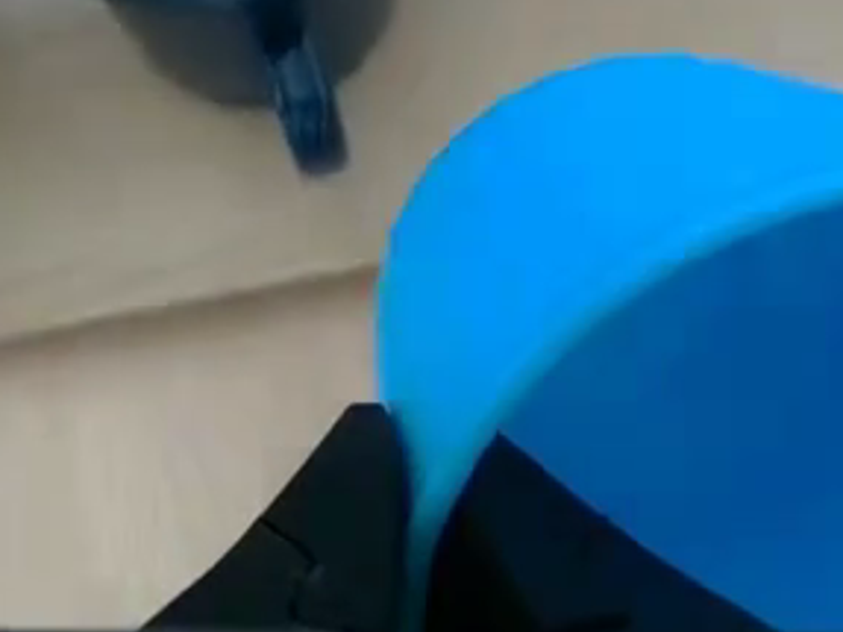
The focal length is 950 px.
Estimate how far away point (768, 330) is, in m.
0.142
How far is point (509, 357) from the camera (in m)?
0.079
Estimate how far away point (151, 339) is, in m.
0.331
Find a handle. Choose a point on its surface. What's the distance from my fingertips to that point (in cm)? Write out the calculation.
Where the fingertips would meet: at (404, 448), depth ≈ 11.0 cm
Handle: at (304, 92), depth ≈ 22.4 cm
Forward = object depth − fingertip depth = 22.4 − 11.0 = 11.4 cm
Right of the fingertips ≈ -1.3 cm
Down from the fingertips ≈ -6.4 cm
Total distance = √(forward² + right² + down²) = √(11.4² + (-1.3)² + (-6.4)²) = 13.1 cm
